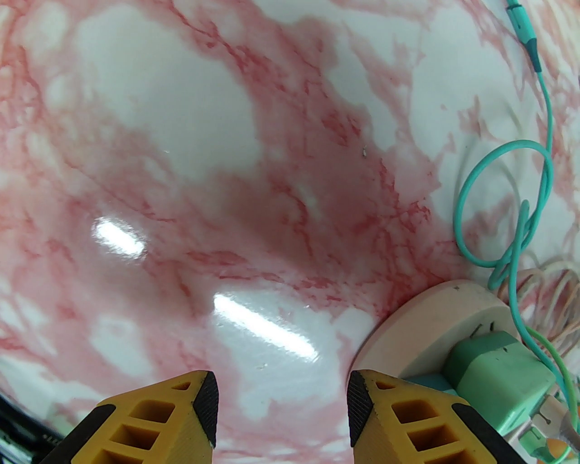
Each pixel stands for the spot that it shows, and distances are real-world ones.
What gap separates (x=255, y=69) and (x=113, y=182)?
61 mm

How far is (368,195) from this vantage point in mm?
111

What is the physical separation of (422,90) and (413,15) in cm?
3.5

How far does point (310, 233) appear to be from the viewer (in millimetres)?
111

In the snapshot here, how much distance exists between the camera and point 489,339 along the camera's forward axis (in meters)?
0.107

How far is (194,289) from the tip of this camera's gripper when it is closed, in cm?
4.1

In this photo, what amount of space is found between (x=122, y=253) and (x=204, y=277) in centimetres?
3.2

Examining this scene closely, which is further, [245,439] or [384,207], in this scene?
[245,439]

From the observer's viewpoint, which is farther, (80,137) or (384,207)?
(384,207)

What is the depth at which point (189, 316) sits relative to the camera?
11.3cm

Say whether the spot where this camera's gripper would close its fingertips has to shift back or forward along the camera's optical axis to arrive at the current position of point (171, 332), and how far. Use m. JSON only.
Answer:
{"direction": "forward", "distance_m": 0.022}

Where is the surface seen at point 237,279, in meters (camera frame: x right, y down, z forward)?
(-0.016, 0.017, 0.111)

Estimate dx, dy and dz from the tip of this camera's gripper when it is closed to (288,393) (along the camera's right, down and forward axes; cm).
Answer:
(0.9, 3.4, 4.5)

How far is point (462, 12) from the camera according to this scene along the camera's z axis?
0.092 meters

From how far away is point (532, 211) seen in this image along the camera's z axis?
13.6 centimetres

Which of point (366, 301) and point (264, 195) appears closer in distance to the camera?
point (264, 195)

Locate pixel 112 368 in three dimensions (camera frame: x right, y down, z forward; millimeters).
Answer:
(-78, 62, 114)

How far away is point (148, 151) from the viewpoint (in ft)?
0.298

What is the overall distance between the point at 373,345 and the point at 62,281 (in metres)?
0.138

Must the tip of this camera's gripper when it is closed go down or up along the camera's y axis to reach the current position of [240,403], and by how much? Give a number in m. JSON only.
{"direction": "down", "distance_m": 0.038}

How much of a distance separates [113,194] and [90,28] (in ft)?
0.211

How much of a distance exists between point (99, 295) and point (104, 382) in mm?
52

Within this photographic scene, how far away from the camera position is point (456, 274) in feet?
0.440

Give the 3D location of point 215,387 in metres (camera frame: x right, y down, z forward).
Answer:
(-0.021, 0.050, 0.088)

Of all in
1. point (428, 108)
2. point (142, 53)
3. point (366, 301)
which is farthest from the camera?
point (366, 301)

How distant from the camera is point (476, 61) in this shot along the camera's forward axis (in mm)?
101

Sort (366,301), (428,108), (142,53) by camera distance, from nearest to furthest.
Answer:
(142,53) < (428,108) < (366,301)
